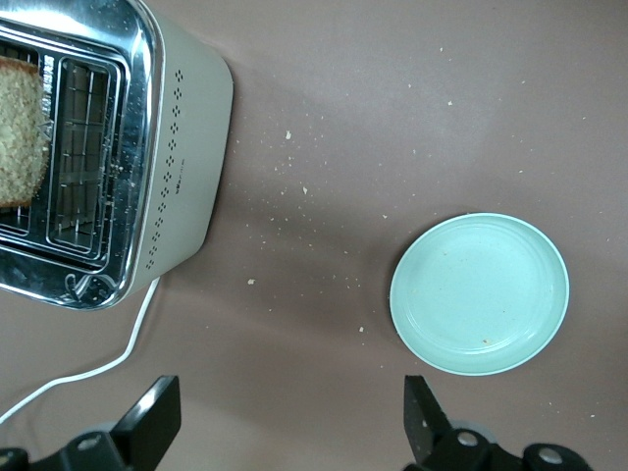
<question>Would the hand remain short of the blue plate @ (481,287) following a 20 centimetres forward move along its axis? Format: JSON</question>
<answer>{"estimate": true}</answer>
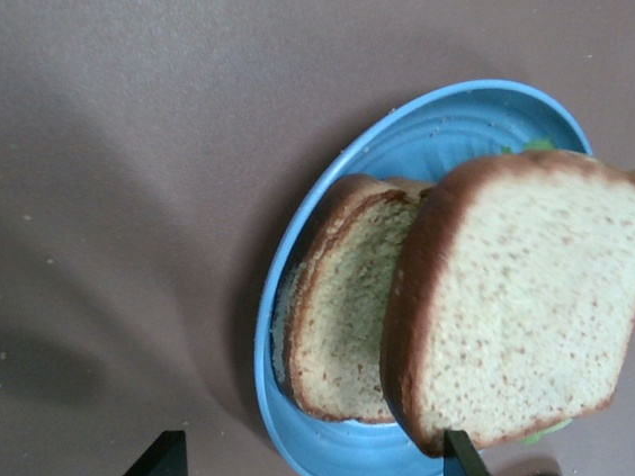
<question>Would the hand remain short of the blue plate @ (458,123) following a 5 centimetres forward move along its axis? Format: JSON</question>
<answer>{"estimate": false}</answer>
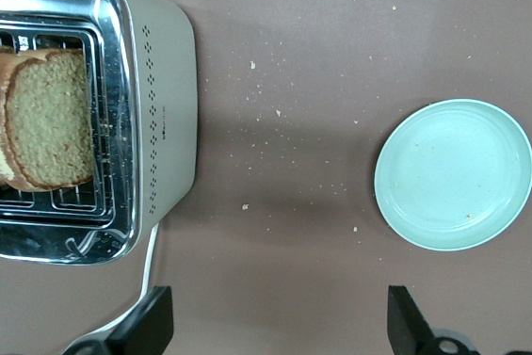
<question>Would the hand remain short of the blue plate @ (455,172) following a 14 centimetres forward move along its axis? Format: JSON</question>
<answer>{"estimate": true}</answer>
